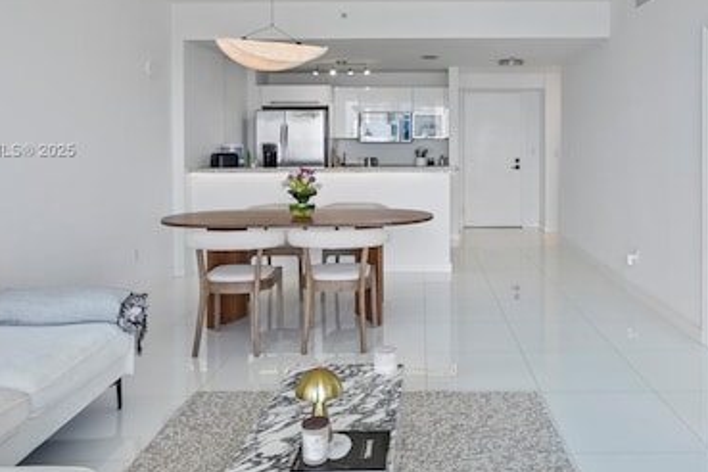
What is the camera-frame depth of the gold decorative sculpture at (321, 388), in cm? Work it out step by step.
Edge pixels: (318, 366), (318, 416)
True size across the view ≈ 15.9 cm
Size in the image = 416 - 366 = 50 px
Focal length ≈ 610 px
Distance = focal length · true size / size in the image = 610 · 15.9 / 50 = 194.0 cm
